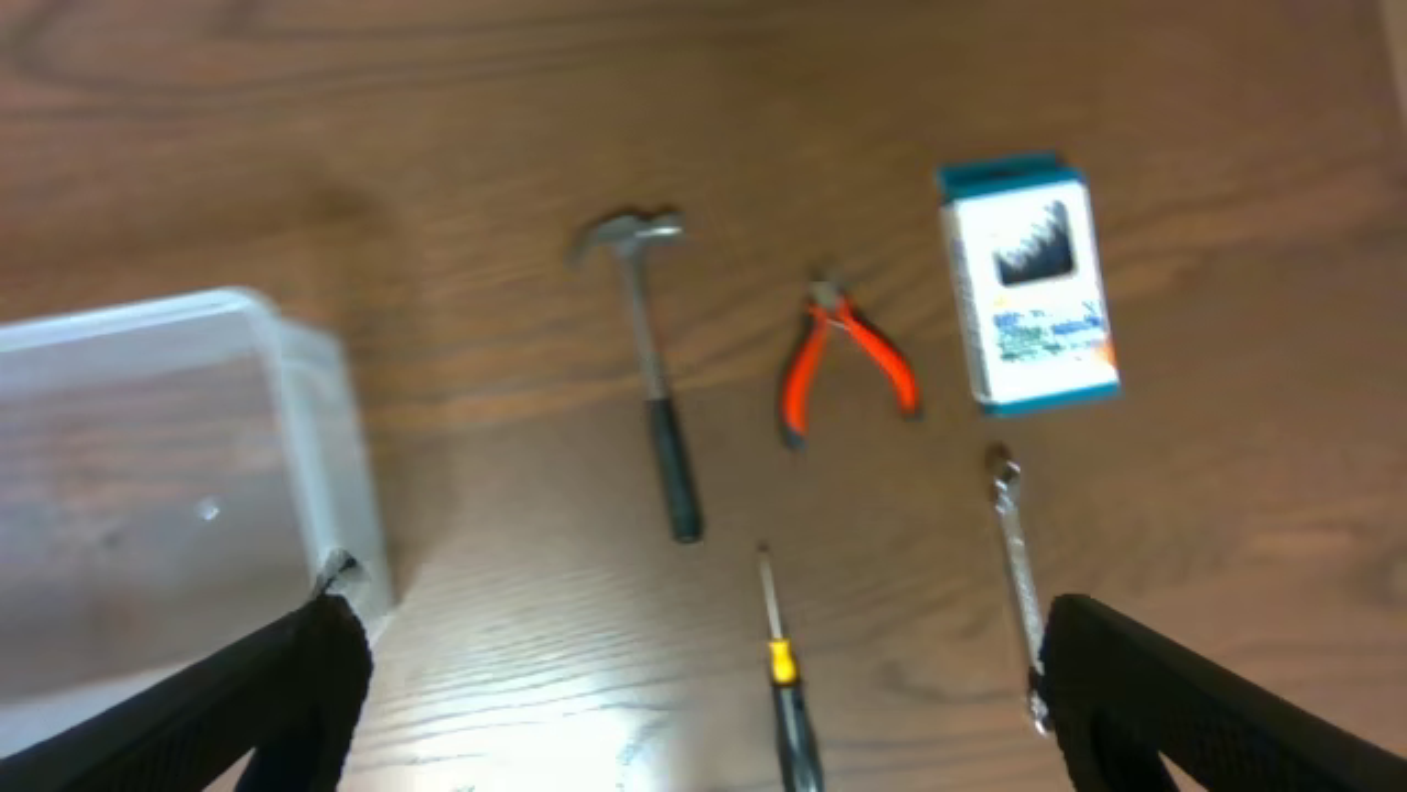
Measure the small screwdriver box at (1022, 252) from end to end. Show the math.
Actual span ~ 14.9 cm
Edges: (1007, 159), (1048, 406)
Span in the image = sqrt((1048 - 1007)**2 + (406 - 159)**2) = 250 px
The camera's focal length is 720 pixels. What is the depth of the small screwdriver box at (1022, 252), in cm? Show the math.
Depth = focal length * actual span / span in the image = 720 * 14.9 / 250 = 42.9 cm
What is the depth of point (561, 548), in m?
0.399
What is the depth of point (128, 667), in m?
0.378
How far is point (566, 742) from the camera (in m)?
0.399
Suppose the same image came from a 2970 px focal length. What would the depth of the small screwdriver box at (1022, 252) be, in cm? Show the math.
Depth = focal length * actual span / span in the image = 2970 * 14.9 / 250 = 177.0 cm
